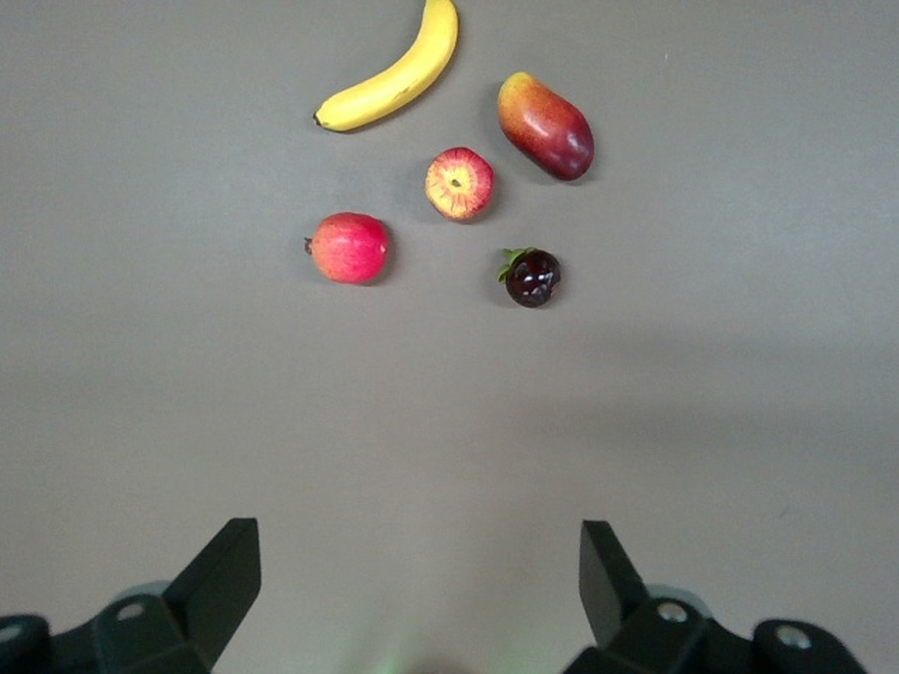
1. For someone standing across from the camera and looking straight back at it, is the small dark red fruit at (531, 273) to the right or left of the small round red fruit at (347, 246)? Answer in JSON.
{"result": "left"}
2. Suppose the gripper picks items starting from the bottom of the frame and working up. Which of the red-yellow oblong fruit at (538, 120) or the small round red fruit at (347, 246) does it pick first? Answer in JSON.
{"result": "the small round red fruit"}
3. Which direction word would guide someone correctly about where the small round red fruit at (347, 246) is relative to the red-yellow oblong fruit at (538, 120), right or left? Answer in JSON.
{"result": "left"}
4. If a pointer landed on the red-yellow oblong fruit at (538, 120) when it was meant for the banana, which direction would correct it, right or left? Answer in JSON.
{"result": "left"}
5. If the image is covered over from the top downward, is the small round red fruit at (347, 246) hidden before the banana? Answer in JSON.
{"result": "no"}
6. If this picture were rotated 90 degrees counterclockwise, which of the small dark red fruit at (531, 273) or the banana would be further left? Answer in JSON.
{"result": "the banana"}
